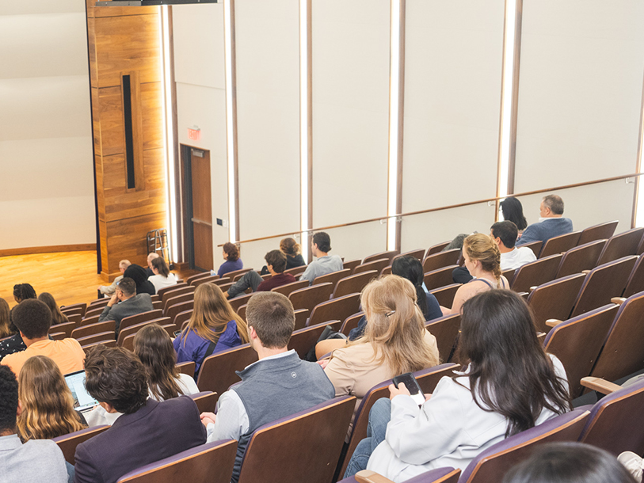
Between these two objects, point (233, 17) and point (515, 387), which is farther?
point (233, 17)

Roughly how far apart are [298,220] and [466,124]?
10.0 feet

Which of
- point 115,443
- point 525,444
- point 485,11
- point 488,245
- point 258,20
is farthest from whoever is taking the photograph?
point 258,20

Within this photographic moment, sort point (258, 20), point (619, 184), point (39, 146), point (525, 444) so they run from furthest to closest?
point (39, 146) → point (258, 20) → point (619, 184) → point (525, 444)

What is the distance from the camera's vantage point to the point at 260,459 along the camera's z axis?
2656mm

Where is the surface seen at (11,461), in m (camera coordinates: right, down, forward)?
(-0.93, 0.66, 2.57)

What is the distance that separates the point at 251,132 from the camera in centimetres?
1182

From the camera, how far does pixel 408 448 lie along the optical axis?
244cm

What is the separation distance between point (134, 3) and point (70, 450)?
6.22m

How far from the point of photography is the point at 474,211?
801cm

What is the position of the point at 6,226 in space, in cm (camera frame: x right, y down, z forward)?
(-502, -25, 1364)

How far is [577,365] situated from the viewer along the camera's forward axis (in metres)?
3.46

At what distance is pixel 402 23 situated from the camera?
946 centimetres

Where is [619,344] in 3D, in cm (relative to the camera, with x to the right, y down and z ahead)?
(116, 40, 358)

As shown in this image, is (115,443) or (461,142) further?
(461,142)

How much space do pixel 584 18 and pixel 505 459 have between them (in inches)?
257

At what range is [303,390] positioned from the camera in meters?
3.10

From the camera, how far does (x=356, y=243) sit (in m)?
9.20

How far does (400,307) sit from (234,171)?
9.13m

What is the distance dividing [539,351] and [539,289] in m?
1.71

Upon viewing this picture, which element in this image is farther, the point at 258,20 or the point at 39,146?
the point at 39,146

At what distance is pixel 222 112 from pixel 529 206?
223 inches

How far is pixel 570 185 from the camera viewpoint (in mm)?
7541
